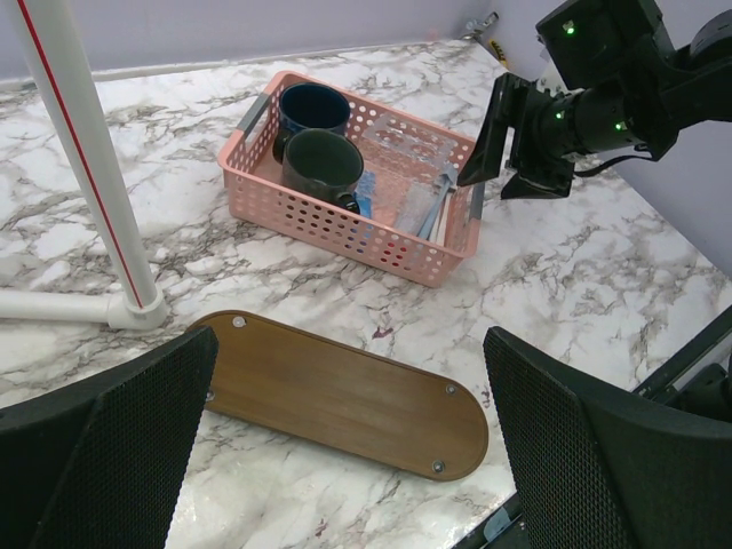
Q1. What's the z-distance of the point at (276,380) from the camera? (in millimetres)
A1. ~417 mm

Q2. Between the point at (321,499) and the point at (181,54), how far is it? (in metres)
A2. ~0.650 m

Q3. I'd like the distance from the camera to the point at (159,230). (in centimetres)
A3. ~50.3 cm

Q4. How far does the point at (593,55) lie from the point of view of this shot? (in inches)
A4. ~13.0 in

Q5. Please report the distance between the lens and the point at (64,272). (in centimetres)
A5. ~44.9 cm

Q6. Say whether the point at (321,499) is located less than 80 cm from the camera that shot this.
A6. yes

